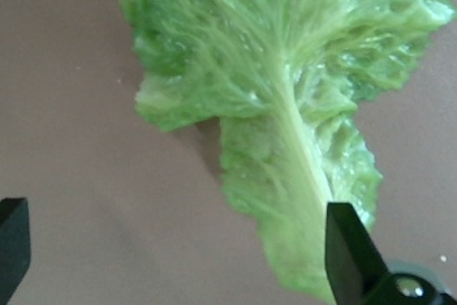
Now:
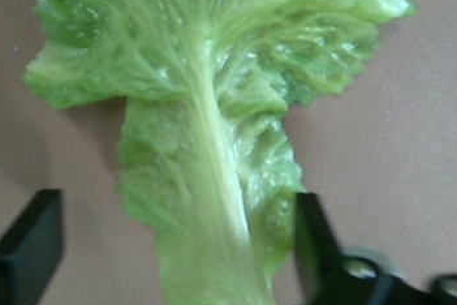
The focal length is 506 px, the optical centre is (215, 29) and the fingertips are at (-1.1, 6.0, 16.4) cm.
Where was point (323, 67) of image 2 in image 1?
[383, 67]
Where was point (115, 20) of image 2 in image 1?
[201, 50]
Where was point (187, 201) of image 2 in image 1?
[283, 195]
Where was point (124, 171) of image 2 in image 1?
[226, 174]
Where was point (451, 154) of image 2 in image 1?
out of view
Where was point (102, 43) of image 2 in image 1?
[193, 70]
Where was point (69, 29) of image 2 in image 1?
[164, 62]
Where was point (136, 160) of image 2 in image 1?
[236, 166]
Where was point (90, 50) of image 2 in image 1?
[183, 76]
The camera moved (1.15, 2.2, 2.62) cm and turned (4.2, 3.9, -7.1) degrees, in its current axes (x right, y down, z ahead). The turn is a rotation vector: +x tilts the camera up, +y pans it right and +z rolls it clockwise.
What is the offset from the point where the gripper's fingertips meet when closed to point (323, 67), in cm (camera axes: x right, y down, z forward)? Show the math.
In image 1: (383, 67)
Lens distortion: small
With the camera's turn undone = (383, 67) rotated by (-4.2, -3.9, 7.1) degrees = (339, 122)
Disparity in y = 122 − 67 = 55 px
Pixels from centre = 122 − 29 = 93 px
Depth = (focal length × move down − pixels from centre × move ahead) ÷ disparity = (506 × 2.2 − 93 × 2.62) ÷ 55 = (1113.2 − 243.66) ÷ 55 = 869.54 ÷ 55 = 15.8 cm
Right of the camera = (x − centre x) × depth ÷ focal length = (323 − 215) × 15.8 ÷ 506 = 3.4 cm
Down from the camera = (y − centre y) × depth ÷ focal length = (67 − 29) × 15.8 ÷ 506 = 1.2 cm
Offset = (right, down, depth) − fingertips = (3.4, 1.2, 15.8) − (-1.1, 6.0, 16.4) = (4.5, -4.8, -0.6) cm
Between the fingers? no
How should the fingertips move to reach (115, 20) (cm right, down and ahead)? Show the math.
In image 1: (201, 50)
Lens distortion: small
With the camera's turn undone = (201, 50) rotated by (-4.2, -3.9, 7.1) degrees = (161, 83)
Disparity in y = 83 − 20 = 63 px
Pixels from centre = 83 − 29 = 54 px
Depth = (focal length × move down − pixels from centre × move ahead) ÷ disparity = (506 × 2.2 − 54 × 2.62) ÷ 63 = (1113.2 − 141.48) ÷ 63 = 971.72 ÷ 63 = 15.4 cm
Right of the camera = (x − centre x) × depth ÷ focal length = (115 − 215) × 15.4 ÷ 506 = -3.0 cm
Down from the camera = (y − centre y) × depth ÷ focal length = (20 − 29) × 15.4 ÷ 506 = -0.3 cm
Offset = (right, down, depth) − fingertips = (-3.0, -0.3, 15.4) − (-1.1, 6.0, 16.4) = (-1.9, -6.3, -1.0) cm
Between the fingers? no
